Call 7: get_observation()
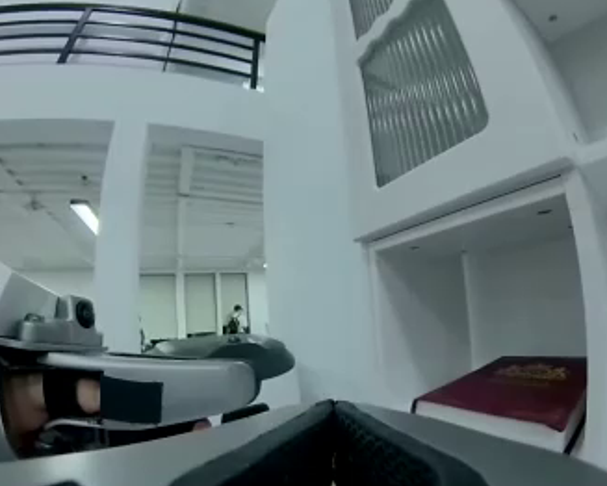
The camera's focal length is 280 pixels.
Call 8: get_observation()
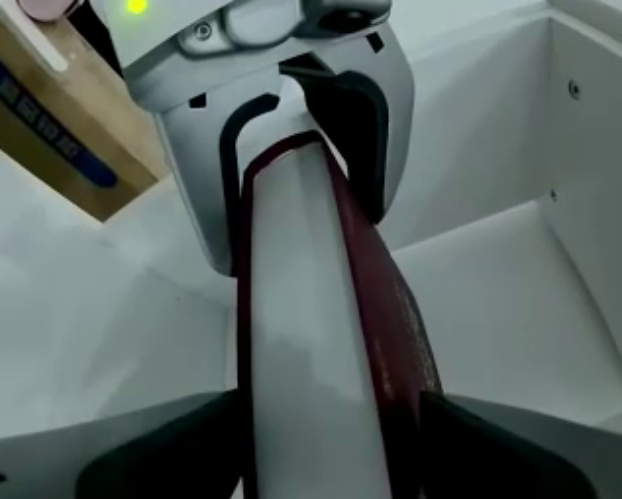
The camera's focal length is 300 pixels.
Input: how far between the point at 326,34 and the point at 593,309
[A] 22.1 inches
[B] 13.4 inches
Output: B
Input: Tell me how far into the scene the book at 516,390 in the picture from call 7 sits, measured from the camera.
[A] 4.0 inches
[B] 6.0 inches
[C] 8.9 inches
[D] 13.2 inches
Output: C
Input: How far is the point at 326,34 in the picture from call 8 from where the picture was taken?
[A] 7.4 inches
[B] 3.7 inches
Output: B
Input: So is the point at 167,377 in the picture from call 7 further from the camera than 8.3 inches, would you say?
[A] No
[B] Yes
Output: A
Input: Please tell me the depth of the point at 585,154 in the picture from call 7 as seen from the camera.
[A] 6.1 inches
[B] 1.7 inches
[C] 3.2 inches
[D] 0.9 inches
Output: A
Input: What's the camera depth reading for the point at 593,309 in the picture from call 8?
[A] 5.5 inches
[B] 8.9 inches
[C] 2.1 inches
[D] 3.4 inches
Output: B
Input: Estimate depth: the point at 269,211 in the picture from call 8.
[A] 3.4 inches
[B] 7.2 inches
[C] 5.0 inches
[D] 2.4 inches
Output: C
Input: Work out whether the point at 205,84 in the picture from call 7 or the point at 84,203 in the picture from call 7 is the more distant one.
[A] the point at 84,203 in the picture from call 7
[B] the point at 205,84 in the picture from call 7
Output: A
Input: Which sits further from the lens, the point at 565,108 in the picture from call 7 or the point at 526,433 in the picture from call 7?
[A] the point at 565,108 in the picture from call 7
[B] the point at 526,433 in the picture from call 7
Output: A
